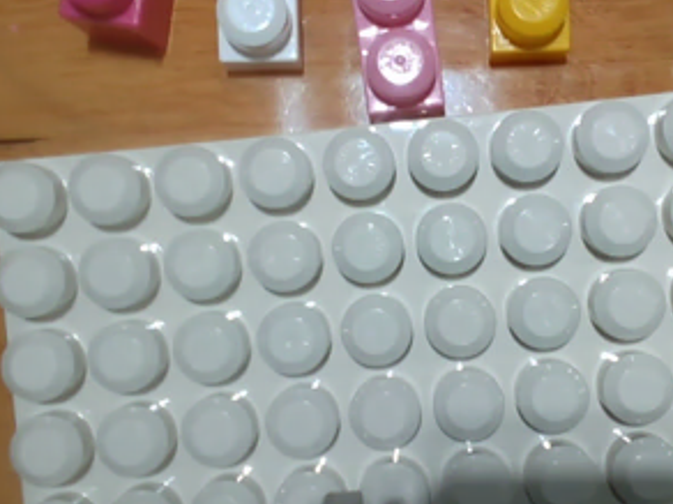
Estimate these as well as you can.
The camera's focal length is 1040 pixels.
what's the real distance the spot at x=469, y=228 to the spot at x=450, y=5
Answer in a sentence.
The segment joining the spot at x=469, y=228 and the spot at x=450, y=5 has a length of 9.8 cm.

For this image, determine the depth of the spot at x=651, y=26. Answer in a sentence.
In camera coordinates, the spot at x=651, y=26 has a depth of 41.7 cm.

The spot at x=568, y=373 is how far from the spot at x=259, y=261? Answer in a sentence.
A straight line from the spot at x=259, y=261 to the spot at x=568, y=373 would be 12.4 cm long.

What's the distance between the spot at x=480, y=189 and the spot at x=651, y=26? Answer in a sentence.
The segment joining the spot at x=480, y=189 and the spot at x=651, y=26 has a length of 10.1 cm.

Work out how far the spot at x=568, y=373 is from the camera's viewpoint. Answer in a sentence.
The spot at x=568, y=373 appears at a camera distance of 38.9 cm.

